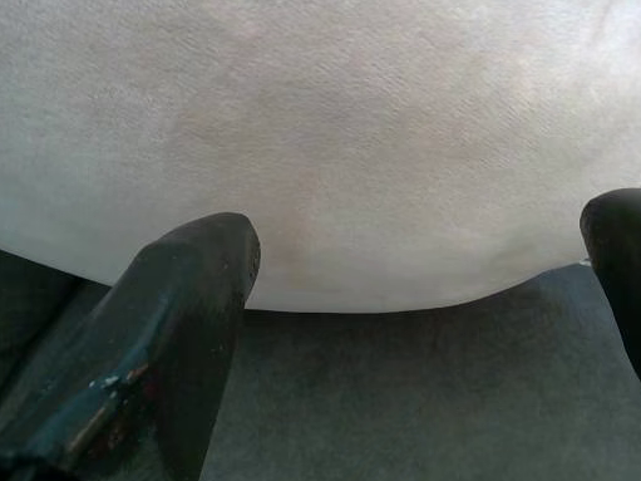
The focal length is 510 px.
> In terms of depth, which comes first from the camera: the point at (x=246, y=50) or the grey seat at (x=439, y=430)?
the point at (x=246, y=50)
> When you look at this photo, can you tell me which of the two, the point at (x=541, y=96) or the point at (x=269, y=413), is positioned farther away from the camera that took it?
the point at (x=269, y=413)
> Give me the range from the camera to the point at (x=499, y=91). (in centimeters)
approximately 13.6 centimeters
> How far would I have to move to get from the grey seat at (x=439, y=430) to the point at (x=439, y=438) in a straight line? (in centimeters)
approximately 0.5 centimeters
> The point at (x=97, y=70) or the point at (x=386, y=387): which one is farther away from the camera?
the point at (x=386, y=387)
> Tell me the distance between the point at (x=499, y=91) and the point at (x=386, y=387). (in centimeters)
approximately 25.6 centimeters
> What depth would a depth sensor at the camera report for the point at (x=439, y=438)? (in centimeters)
approximately 33.5 centimeters
